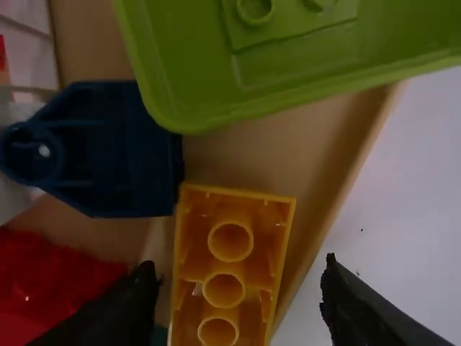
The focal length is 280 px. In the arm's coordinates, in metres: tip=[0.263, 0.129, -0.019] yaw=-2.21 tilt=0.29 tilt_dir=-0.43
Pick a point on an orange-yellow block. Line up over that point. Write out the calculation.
Orange-yellow block: pixel (232, 249)
Spot straight below the gripper: (238, 277)
Error right in the picture: about -0.001 m
Error up in the picture: about 0.017 m
Picture right, in the arm's axes = (cos(yaw), sin(yaw)) = (cos(-2.21), sin(-2.21)) = (-0.597, -0.803)
Picture up, in the arm's axes = (-sin(yaw), cos(yaw)) = (0.803, -0.597)
Move = error right * picture right + error up * picture up = -0.001 * (-0.597, -0.803) + 0.017 * (0.803, -0.597) = (0.014, -0.009) m
Target = tip + move = (0.263, 0.129) + (0.014, -0.009) = (0.277, 0.120) m
Distance to move = sqrt(0.014^2 + (-0.009)^2) = 0.017 m
Lined up before moving (within 0.02 m)? 0.017 < 0.02, so yes
